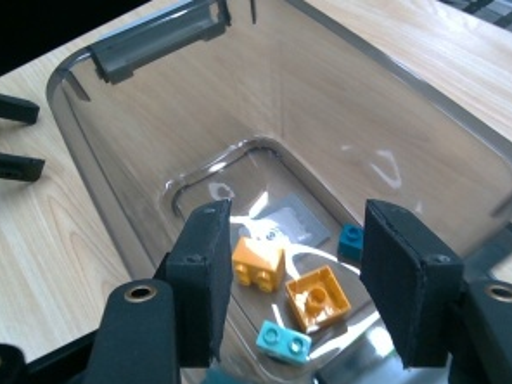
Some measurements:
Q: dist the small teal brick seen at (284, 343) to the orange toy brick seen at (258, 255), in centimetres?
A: 5.7cm.
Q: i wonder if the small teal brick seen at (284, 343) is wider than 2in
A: No.
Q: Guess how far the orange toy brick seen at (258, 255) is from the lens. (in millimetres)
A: 247mm.
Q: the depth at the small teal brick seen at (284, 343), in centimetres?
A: 22.7cm.
